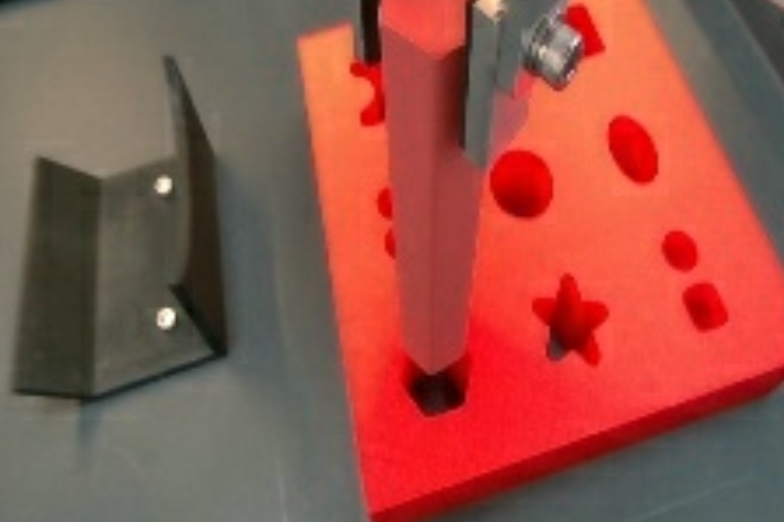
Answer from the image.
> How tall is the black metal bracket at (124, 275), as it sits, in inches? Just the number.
3
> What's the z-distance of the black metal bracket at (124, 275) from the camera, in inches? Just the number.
14
